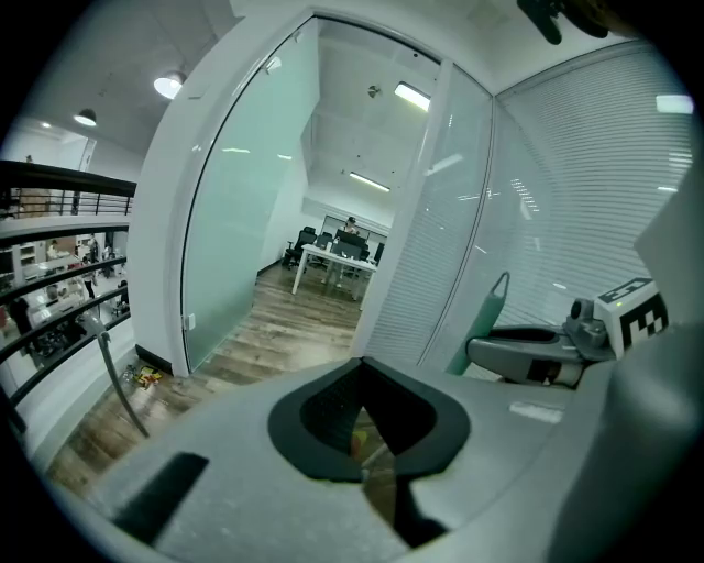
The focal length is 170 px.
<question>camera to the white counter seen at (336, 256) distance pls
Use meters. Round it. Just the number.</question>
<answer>2.8</answer>
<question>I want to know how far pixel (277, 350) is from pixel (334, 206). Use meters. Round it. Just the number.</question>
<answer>4.4</answer>
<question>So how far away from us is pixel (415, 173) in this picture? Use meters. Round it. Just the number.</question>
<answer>0.7</answer>
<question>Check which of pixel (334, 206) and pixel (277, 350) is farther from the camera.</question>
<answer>pixel (334, 206)</answer>
